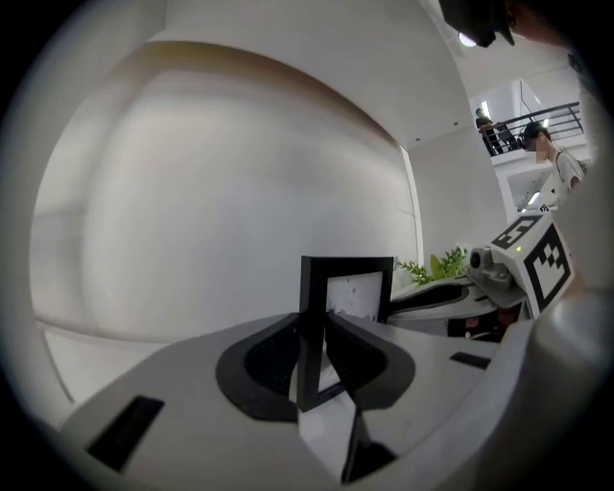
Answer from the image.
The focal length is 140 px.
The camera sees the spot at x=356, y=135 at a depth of 30 cm.
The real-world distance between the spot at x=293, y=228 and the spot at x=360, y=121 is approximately 37 cm.
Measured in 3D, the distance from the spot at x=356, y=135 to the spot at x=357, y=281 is 35 cm.
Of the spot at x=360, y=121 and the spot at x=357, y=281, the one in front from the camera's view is the spot at x=357, y=281.
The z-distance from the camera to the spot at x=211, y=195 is 16 cm.
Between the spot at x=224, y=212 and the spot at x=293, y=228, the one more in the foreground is the spot at x=224, y=212.
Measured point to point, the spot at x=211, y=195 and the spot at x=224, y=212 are 3 cm apart.
